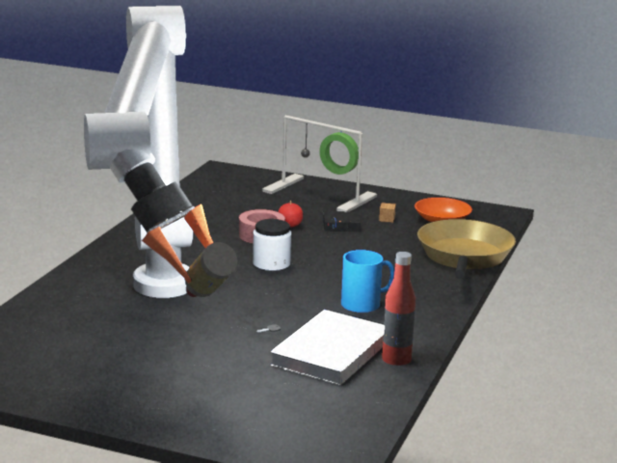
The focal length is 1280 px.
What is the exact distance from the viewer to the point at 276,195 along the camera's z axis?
137.65 inches

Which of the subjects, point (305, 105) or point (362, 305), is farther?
point (305, 105)

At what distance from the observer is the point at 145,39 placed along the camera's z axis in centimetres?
266.0

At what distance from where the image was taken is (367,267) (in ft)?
9.115

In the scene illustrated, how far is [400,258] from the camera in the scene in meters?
2.519

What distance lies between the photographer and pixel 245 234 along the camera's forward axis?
3172 millimetres

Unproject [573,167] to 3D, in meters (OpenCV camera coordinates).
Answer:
(1.401, -0.339, 6.756)

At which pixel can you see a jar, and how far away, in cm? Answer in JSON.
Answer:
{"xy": [272, 245], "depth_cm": 297.9}

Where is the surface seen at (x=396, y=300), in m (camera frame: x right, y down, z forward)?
(0.175, 0.137, 2.538)

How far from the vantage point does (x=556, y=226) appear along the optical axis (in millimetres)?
5939

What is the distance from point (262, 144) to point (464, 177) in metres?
1.141

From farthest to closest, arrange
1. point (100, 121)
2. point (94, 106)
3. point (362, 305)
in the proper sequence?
point (94, 106)
point (362, 305)
point (100, 121)

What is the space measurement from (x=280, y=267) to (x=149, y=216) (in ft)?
2.303

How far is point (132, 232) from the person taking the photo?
320.4 cm

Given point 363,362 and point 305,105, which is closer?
point 363,362

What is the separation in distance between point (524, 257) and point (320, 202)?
2.313m

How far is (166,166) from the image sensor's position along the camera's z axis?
2.791m

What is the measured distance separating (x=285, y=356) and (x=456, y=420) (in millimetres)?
1813
